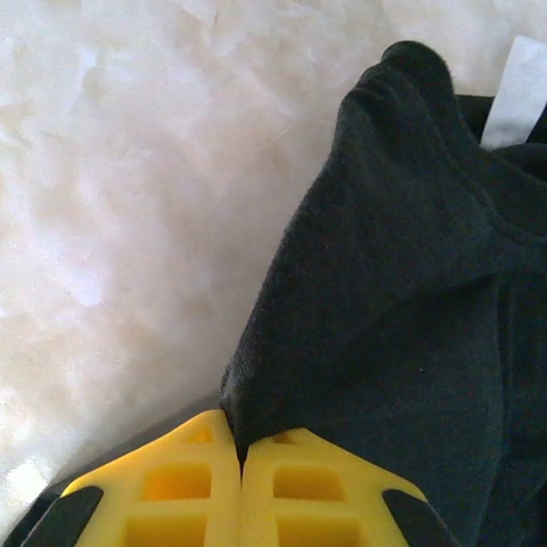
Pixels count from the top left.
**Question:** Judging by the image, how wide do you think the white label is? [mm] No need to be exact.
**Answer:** 23 mm or so.

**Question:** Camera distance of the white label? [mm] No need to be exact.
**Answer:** Roughly 198 mm from the viewpoint.

